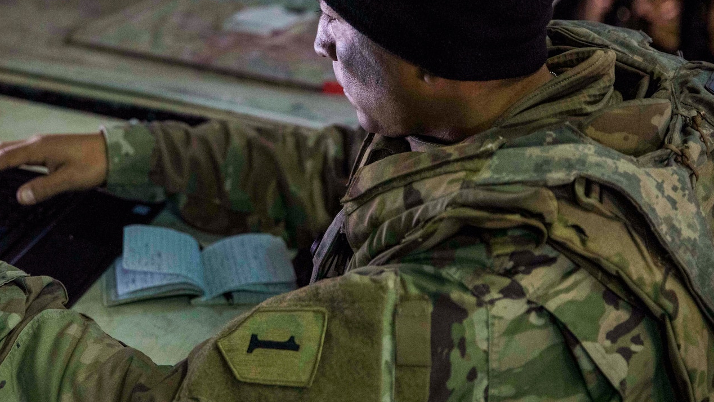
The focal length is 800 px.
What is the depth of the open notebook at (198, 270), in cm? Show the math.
Opposite edges: (105, 273), (294, 269)
True span ≈ 23.5 cm
Span in pixels = sqrt((294 - 105)^2 + (273 - 269)^2) = 189 px
Depth = focal length * true span / span in pixels = 800 * 23.5 / 189 = 99.5 cm
